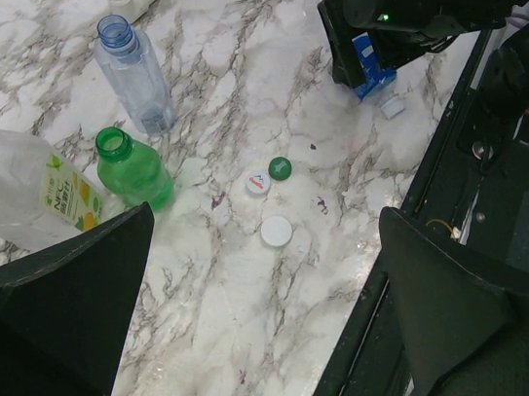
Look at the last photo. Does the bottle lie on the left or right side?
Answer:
Left.
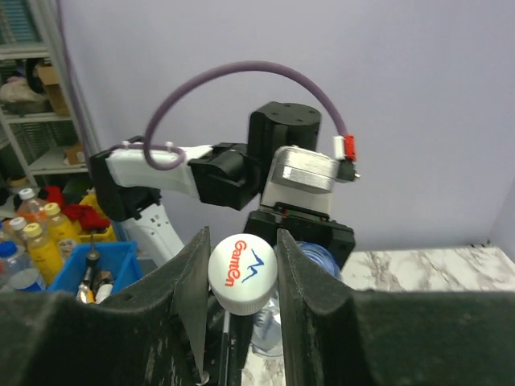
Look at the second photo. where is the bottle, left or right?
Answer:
Left.
